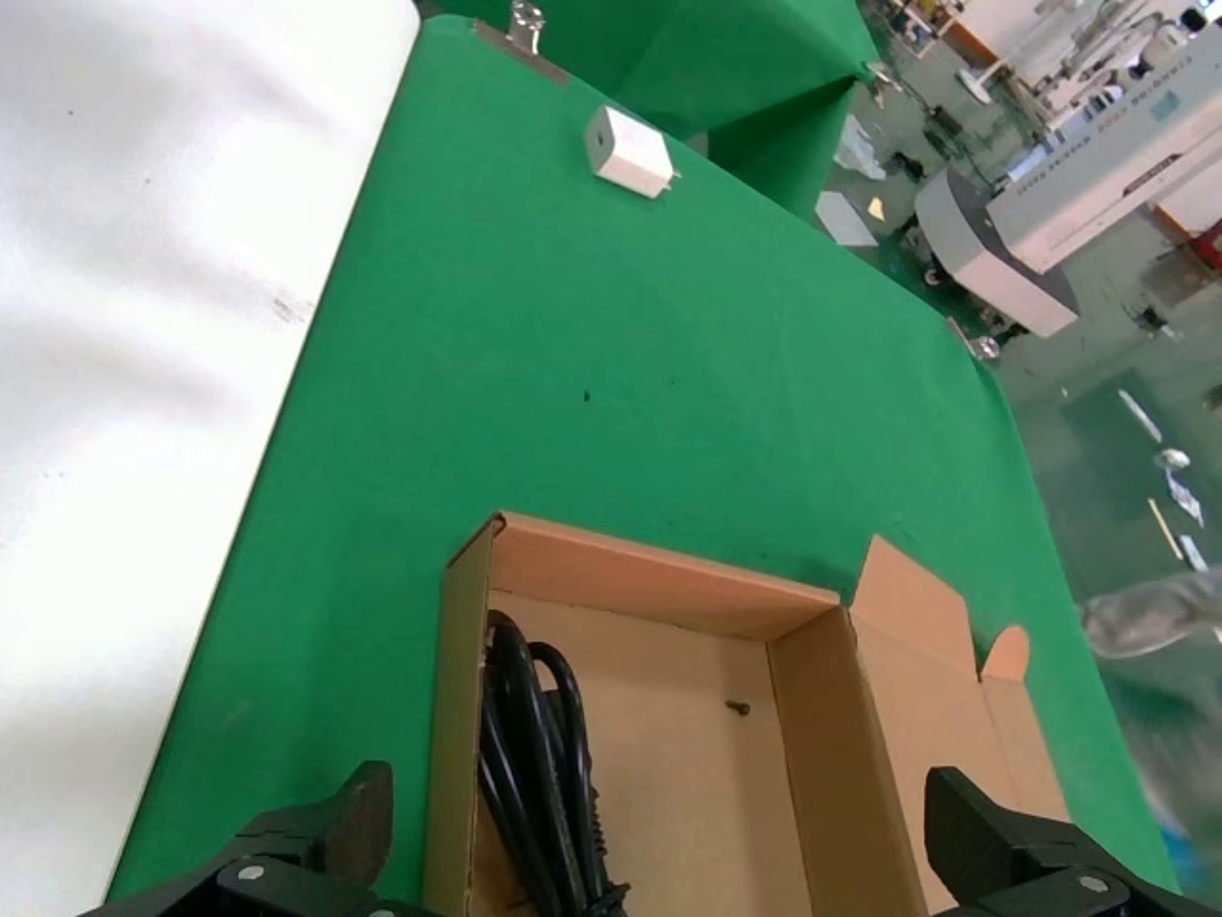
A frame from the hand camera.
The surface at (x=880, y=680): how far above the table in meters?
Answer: 0.052 meters
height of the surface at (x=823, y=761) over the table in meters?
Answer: 0.025 meters
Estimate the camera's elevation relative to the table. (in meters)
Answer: 0.266 meters
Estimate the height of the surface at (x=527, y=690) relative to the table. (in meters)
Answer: 0.043 meters
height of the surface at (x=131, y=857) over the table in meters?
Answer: 0.000 meters
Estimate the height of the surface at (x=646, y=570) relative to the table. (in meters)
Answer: 0.051 meters
